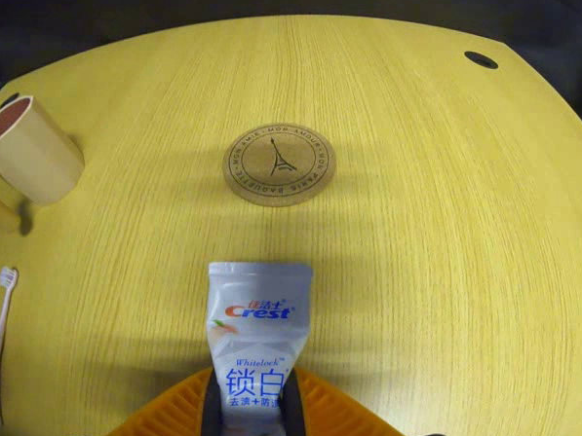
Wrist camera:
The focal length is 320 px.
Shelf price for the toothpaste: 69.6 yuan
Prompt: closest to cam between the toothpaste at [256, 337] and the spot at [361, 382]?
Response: the toothpaste at [256, 337]

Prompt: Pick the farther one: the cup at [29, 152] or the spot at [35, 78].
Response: the spot at [35, 78]

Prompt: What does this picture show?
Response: A gripper is at a tube of Crest toothpaste over a wooden table that also has a round coaster and a cup on it.

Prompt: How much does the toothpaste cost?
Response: The toothpaste costs 69.6 yuan.

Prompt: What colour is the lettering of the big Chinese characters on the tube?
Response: The big Chinese characters are blue.

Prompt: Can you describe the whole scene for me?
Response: The view looks down on a light wood-grain table with a curved far edge and dark surroundings beyond it. A Crest tube is held near the bottom by a gripper with orange parts, and a round coaster with an Eiffel Tower design lies further back. On the left side there is a cup, with part of a toothbrush below it.

